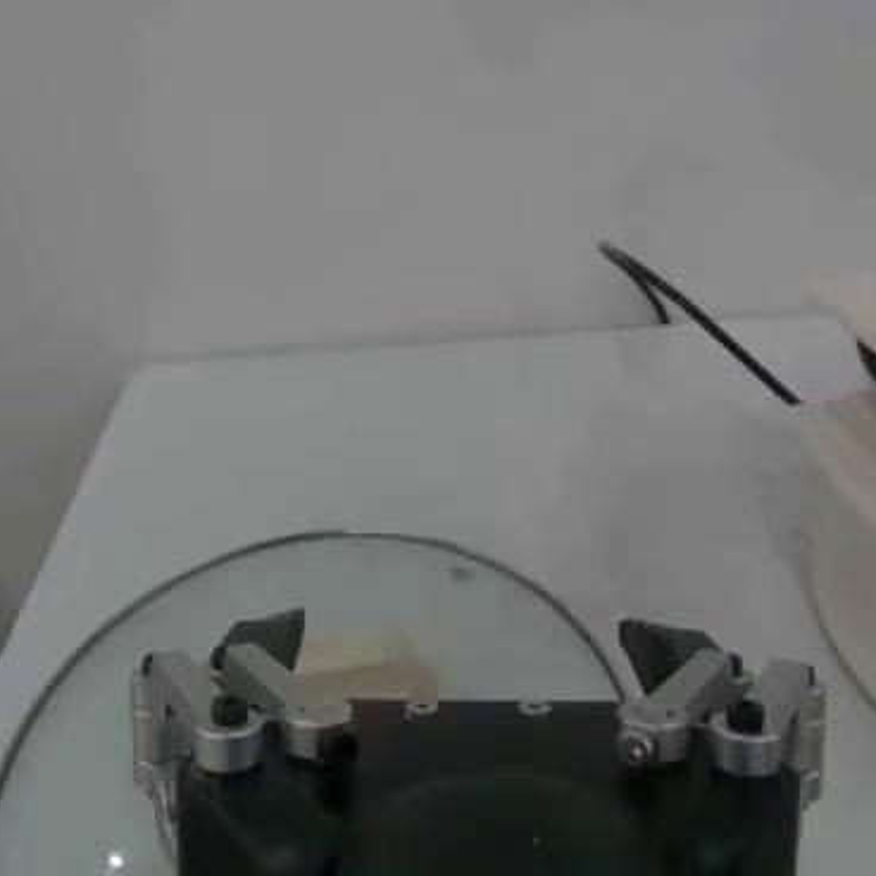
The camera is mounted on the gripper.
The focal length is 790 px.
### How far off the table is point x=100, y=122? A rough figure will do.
about 7 inches

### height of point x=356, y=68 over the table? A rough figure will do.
about 8 inches

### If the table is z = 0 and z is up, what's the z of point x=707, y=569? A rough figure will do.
about 0 inches

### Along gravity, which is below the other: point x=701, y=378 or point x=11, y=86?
point x=701, y=378

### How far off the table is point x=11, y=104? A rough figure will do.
about 8 inches

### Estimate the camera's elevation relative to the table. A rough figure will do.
about 12 inches

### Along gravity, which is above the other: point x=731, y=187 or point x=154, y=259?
point x=731, y=187

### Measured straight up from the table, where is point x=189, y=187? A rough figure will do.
about 5 inches

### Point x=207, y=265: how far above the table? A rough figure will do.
about 3 inches

